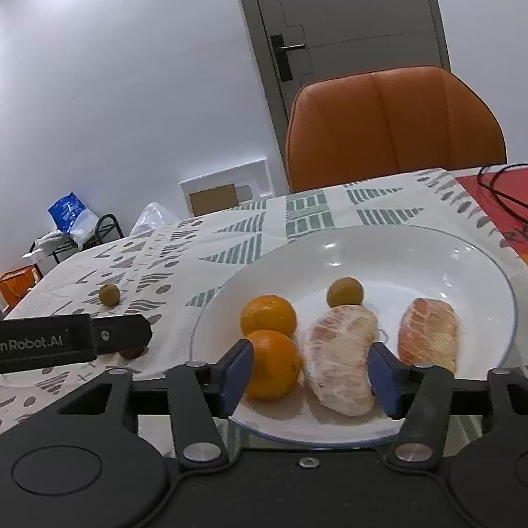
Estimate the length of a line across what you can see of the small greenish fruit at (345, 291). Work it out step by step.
True span ~ 2.6 cm
Opposite edges: (326, 293), (363, 290)
Span in the image = sqrt((363 - 326)**2 + (293 - 290)**2) = 37 px
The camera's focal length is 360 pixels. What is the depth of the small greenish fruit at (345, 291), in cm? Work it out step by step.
Distance = focal length * true span / span in the image = 360 * 2.6 / 37 = 25.3 cm
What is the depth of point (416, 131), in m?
0.72
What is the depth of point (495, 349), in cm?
16.3
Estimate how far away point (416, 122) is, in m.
0.72
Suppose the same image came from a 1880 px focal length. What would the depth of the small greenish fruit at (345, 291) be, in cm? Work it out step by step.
Distance = focal length * true span / span in the image = 1880 * 2.6 / 37 = 132.1 cm
